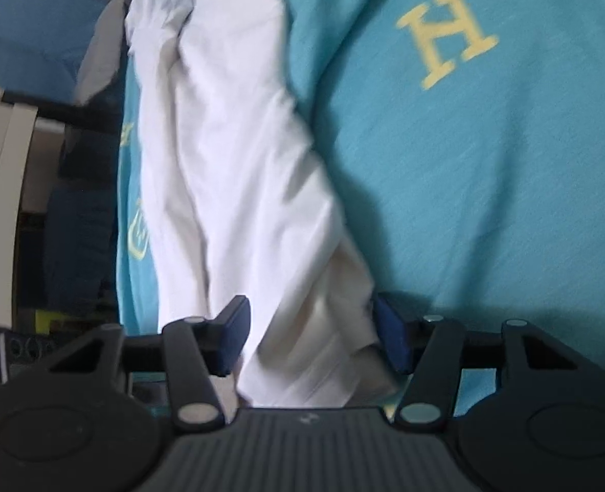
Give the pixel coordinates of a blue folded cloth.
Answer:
(43, 30)

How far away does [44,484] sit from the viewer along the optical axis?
0.121ft

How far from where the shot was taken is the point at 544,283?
0.12 m

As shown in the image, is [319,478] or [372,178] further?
[372,178]

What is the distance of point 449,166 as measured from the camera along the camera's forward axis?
0.496ft

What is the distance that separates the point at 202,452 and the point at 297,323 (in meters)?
0.09

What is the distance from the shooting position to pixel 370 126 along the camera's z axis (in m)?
0.18

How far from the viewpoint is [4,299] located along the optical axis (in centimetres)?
61.5

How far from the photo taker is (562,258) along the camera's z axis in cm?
11.4

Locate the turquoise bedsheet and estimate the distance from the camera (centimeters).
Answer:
(534,153), 12.5 centimeters

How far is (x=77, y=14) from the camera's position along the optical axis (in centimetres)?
96.0

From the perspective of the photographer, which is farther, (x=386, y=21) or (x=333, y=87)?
(x=333, y=87)

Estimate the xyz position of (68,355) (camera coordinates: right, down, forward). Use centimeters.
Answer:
(-5.4, 2.6, 7.3)

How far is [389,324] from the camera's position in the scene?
0.12 metres

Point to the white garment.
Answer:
(232, 153)

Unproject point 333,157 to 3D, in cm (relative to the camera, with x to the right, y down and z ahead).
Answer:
(1.7, -4.7, 19.8)

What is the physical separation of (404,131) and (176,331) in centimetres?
13.5

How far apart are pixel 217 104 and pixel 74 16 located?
1.22 meters

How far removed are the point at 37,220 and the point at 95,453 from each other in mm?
1620

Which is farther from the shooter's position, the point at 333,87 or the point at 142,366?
the point at 333,87
